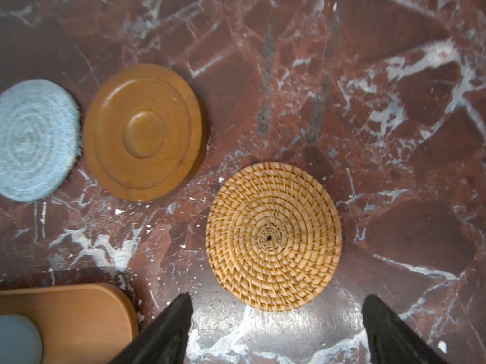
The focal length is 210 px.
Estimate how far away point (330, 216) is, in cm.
15.8
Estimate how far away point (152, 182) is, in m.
0.17
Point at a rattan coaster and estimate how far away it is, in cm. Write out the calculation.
Position in the image: (274, 228)
Edge pixels: (256, 307), (291, 166)
Apparent span = sqrt((291 - 256)**2 + (307 - 166)**2) = 145 px
Real span ~ 10.6 cm
Distance from the camera = focal length * real span / apparent span = 210 * 10.6 / 145 = 15.4 cm
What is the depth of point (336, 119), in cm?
16.4
